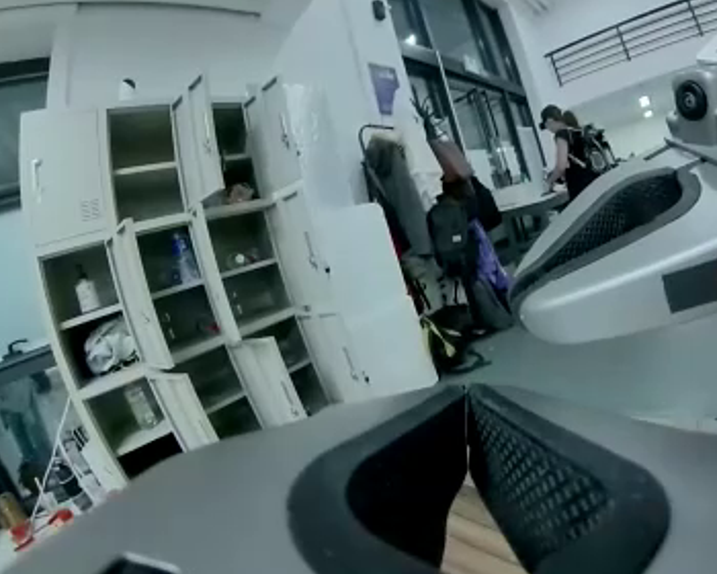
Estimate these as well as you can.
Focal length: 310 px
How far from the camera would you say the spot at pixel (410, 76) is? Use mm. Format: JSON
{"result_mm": 2876}
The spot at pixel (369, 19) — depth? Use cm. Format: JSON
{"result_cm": 216.8}
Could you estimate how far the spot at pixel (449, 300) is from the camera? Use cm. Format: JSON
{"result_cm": 263.4}
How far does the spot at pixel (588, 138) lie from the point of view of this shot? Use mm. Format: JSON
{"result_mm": 1671}
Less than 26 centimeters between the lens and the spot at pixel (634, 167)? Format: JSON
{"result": true}
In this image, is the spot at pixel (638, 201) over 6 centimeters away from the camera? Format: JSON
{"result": true}
